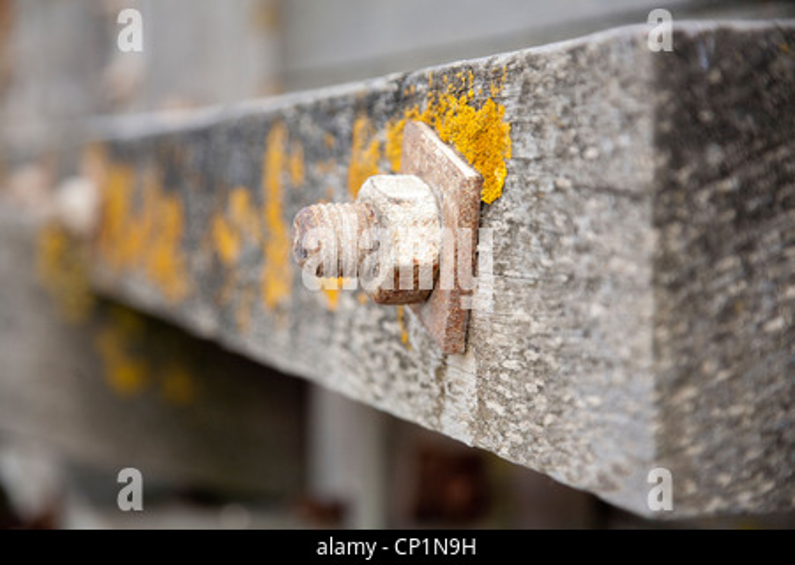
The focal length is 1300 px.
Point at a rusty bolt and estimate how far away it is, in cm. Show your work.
Location: (375, 239)
Endpoints: (294, 239), (440, 237)
Apparent size = sqrt((440 - 294)^2 + (239 - 237)^2) = 146 px
True size: about 4.5 cm
Distance from the camera = focal length * true size / apparent size = 1300 * 4.5 / 146 = 40.1 cm
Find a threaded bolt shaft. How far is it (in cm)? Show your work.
Location: (334, 237)
Endpoints: (294, 253), (377, 221)
Apparent size = sqrt((377 - 294)^2 + (253 - 221)^2) = 89 px
True size: about 2.8 cm
Distance from the camera = focal length * true size / apparent size = 1300 * 2.8 / 89 = 40.9 cm
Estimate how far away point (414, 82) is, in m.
0.43
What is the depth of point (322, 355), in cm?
51.2
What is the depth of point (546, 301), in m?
0.37
